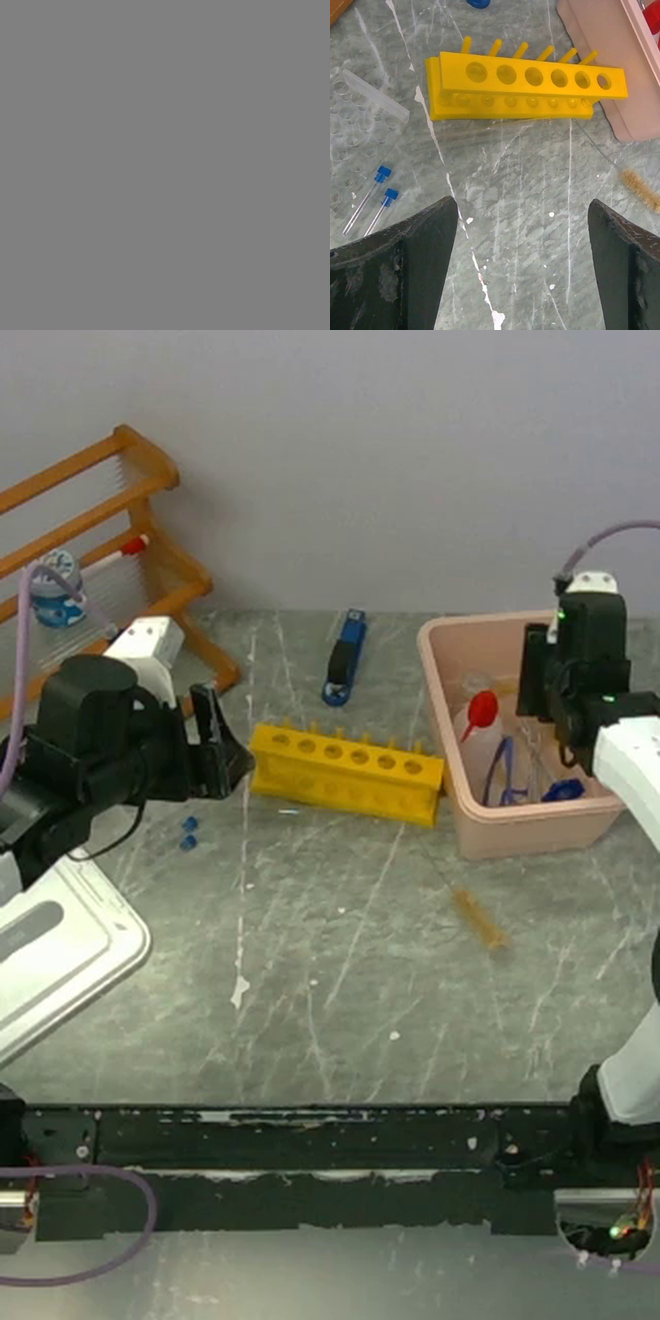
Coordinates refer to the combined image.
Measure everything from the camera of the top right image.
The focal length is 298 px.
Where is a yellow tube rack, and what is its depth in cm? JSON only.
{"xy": [525, 82], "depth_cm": 31.9}
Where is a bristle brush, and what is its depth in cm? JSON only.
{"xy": [642, 190], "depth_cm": 48.0}
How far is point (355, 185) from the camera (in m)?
0.319
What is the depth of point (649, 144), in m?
0.503
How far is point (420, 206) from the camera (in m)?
0.343
